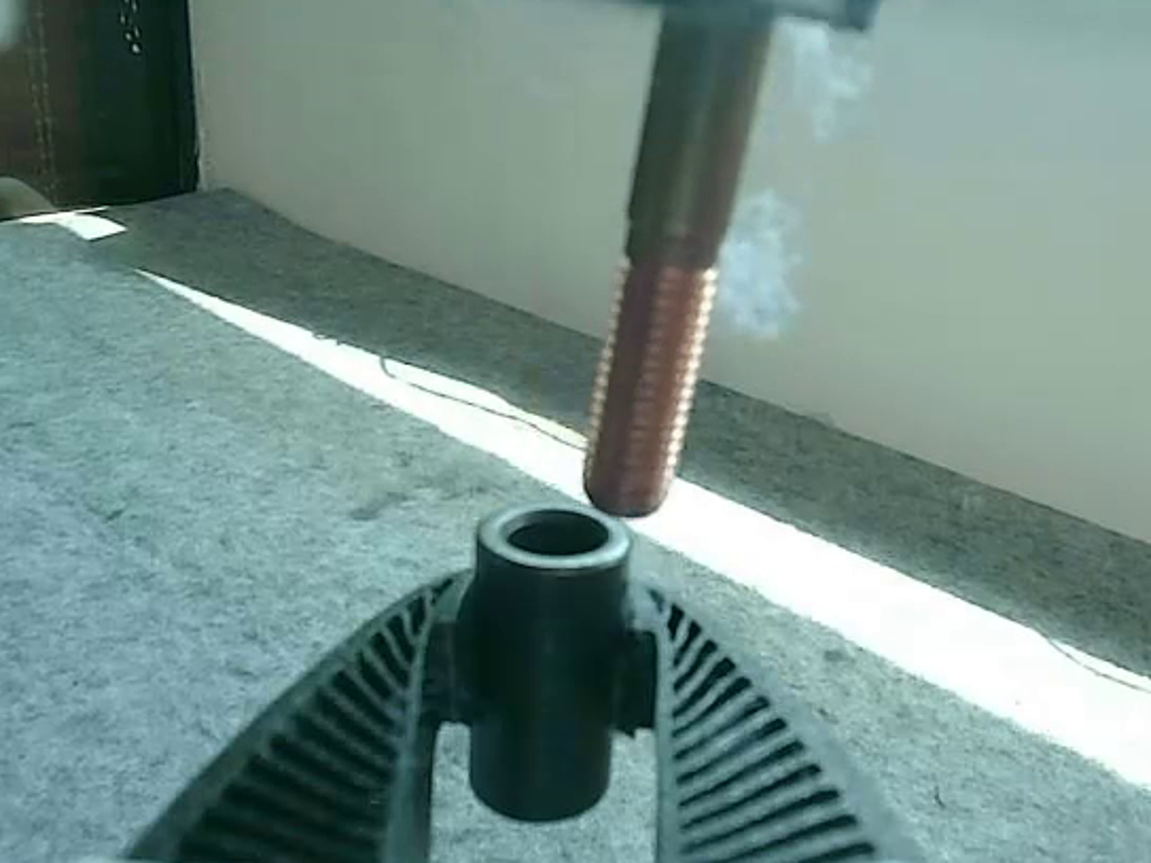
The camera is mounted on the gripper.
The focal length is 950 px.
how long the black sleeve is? 3.9 centimetres.
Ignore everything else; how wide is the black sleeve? 2.1 centimetres.
